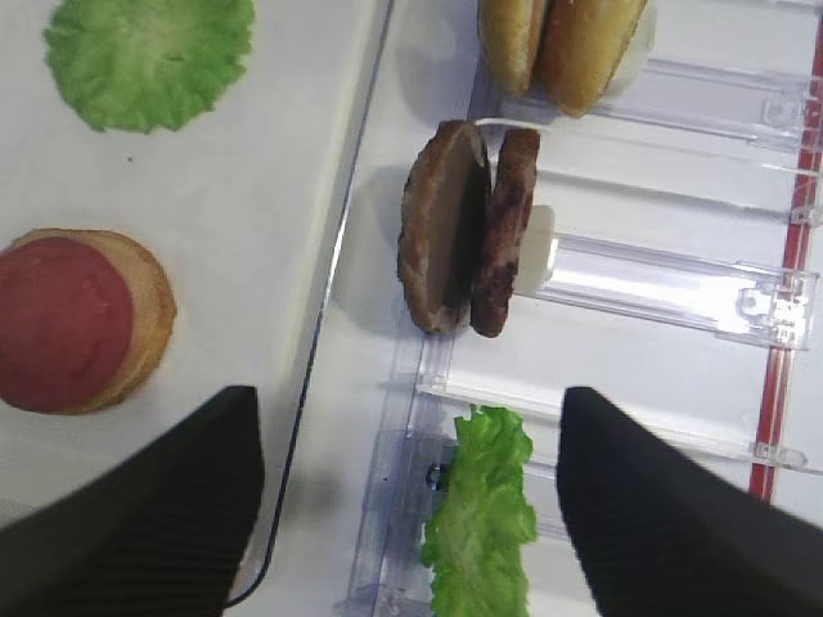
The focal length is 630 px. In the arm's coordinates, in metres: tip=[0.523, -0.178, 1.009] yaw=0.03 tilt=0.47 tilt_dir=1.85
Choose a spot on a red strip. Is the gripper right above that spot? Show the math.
Red strip: at (778, 366)
Where the gripper would land: (458, 369)
Gap right in the image ≈ 0.155 m
Gap up in the image ≈ 0.003 m
Image right, in the arm's axes = (cos(yaw), sin(yaw)) = (cos(0.03), sin(0.03)) = (1.000, 0.030)
Image up, in the arm's axes = (-sin(yaw), cos(yaw)) = (-0.030, 1.000)
Move = gap right × image right + gap up × image up = 0.155 × (1.000, 0.030) + 0.003 × (-0.030, 1.000) = (0.155, 0.008) m
Target = tip + move = (0.523, -0.178) + (0.155, 0.008) = (0.678, -0.170) m
Distance to move = √(0.155² + 0.008²) = 0.155 m
Lined up (within 0.02 m)? 0.155 ≥ 0.02, so no
